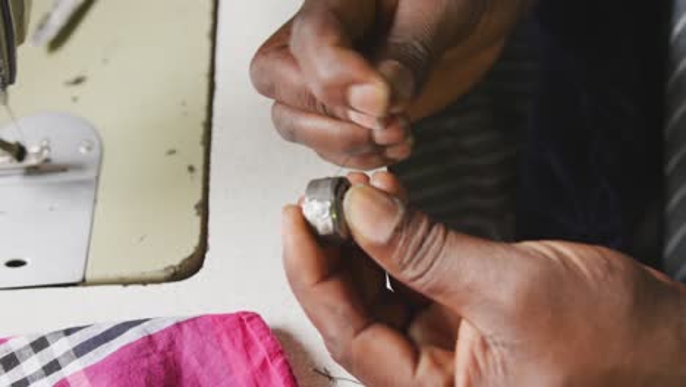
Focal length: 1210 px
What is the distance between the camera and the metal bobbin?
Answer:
It's about 38.8 centimeters away.
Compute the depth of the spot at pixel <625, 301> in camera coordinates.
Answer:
Roughly 36.4 centimeters from the viewpoint.
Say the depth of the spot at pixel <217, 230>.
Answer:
It's roughly 45.1 centimeters from the lens.
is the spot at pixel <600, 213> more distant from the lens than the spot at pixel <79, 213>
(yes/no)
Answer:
Yes.
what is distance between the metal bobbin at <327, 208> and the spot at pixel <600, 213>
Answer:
roughly 21.5 centimeters
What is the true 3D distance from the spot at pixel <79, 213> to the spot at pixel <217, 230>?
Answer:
Approximately 5.2 centimeters.
